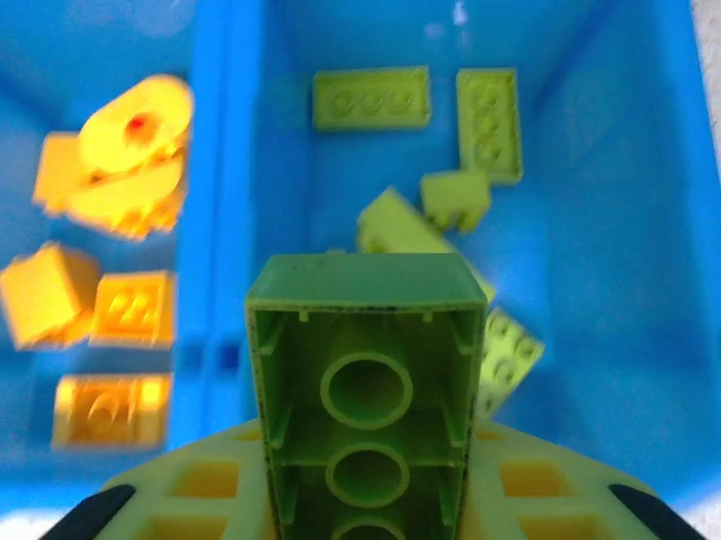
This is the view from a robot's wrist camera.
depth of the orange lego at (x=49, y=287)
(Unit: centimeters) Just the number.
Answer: 21
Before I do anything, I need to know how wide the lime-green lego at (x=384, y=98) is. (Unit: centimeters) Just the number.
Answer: 3
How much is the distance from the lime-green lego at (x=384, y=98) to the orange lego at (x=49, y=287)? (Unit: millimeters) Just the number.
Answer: 198
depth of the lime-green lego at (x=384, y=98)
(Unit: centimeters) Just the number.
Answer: 25
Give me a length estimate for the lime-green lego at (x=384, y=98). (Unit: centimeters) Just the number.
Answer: 6
